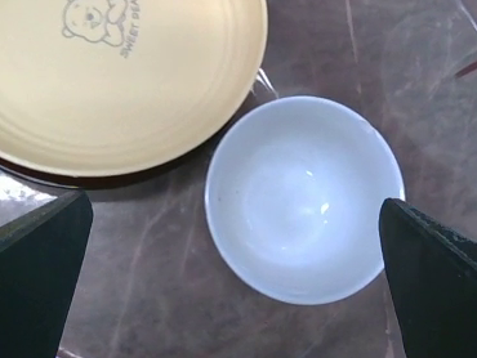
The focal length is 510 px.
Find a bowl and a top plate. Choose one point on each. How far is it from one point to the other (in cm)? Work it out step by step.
Bowl: pixel (302, 175), depth: about 32.1 cm
Top plate: pixel (81, 5), depth: about 30.4 cm
Offset in the image plane: about 17.0 cm
Depth offset = 32.1 - 30.4 = 1.7 cm
Distance = sqrt(offset in the image plane^2 + depth offset^2) = sqrt(17.0^2 + 1.7^2) = 17.1 cm
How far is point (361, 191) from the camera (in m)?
0.309
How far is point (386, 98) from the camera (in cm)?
38.6
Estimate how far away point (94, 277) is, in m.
0.312
